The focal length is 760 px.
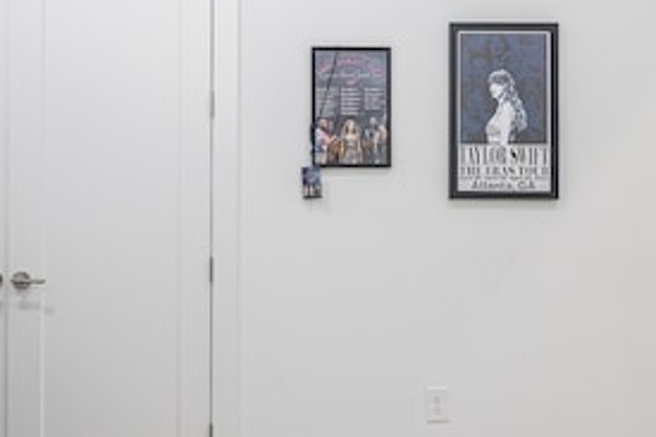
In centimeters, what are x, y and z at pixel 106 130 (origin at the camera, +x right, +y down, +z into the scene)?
(-79, -31, 266)

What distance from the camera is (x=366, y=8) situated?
271 cm

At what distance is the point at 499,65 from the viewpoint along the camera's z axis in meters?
2.73

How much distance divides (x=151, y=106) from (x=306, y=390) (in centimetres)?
115

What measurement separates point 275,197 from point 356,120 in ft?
1.29

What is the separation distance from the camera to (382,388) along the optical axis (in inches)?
108

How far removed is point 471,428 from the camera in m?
2.75

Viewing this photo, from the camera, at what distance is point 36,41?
2.64 m

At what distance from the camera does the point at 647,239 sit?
9.16 ft

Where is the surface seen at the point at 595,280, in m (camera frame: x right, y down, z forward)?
(0.94, 0.22, 2.78)

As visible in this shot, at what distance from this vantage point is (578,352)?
2.78 m

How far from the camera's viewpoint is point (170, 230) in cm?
268

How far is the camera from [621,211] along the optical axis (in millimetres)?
2785

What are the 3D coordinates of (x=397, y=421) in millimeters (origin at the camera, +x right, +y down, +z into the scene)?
(236, 714, 2737)

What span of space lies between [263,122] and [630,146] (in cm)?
130

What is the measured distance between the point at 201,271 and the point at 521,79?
4.32ft

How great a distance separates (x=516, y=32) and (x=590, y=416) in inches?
54.3

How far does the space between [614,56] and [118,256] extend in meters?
1.90
